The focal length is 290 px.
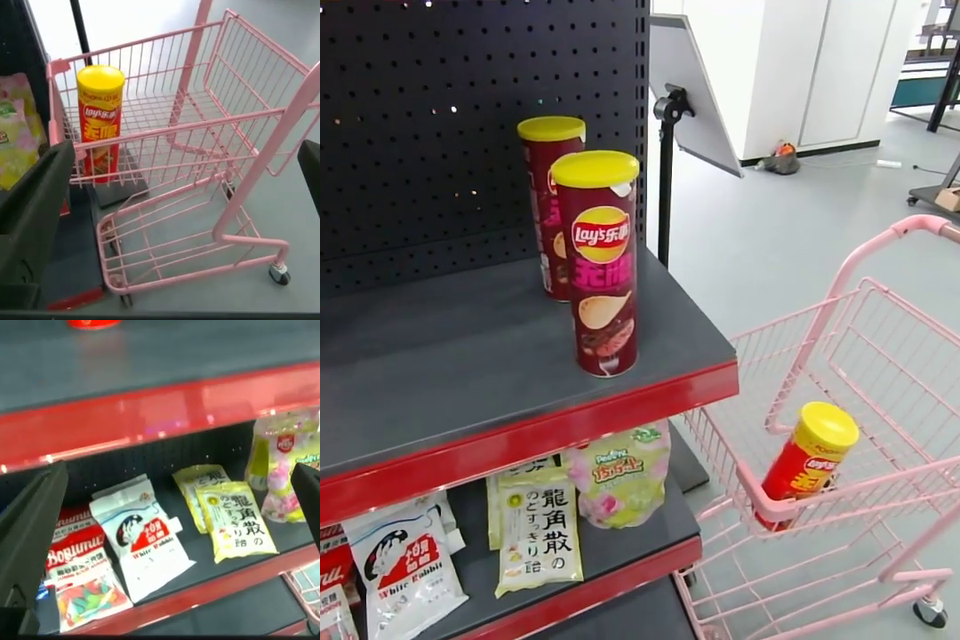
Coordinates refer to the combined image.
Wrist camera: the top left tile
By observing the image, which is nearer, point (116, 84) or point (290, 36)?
point (116, 84)

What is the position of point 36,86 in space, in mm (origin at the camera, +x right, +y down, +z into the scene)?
(-285, -169, 669)

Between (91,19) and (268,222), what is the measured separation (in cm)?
223.6

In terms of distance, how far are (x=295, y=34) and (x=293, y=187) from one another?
5.661 feet

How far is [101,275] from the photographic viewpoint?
915 mm

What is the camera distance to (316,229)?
1190 millimetres

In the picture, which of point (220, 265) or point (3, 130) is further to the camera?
point (220, 265)

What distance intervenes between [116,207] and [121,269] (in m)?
0.262

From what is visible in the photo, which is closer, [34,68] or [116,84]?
[116,84]

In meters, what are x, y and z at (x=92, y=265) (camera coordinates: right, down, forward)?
(-0.215, 0.339, 0.933)

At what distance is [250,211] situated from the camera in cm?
123.7

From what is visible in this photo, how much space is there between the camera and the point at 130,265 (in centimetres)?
102.8

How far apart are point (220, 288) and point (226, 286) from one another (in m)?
0.024

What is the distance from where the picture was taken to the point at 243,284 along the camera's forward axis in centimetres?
104.6

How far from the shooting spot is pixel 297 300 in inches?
39.79

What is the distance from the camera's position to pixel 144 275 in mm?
1027

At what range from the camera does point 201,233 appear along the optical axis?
116.4 cm
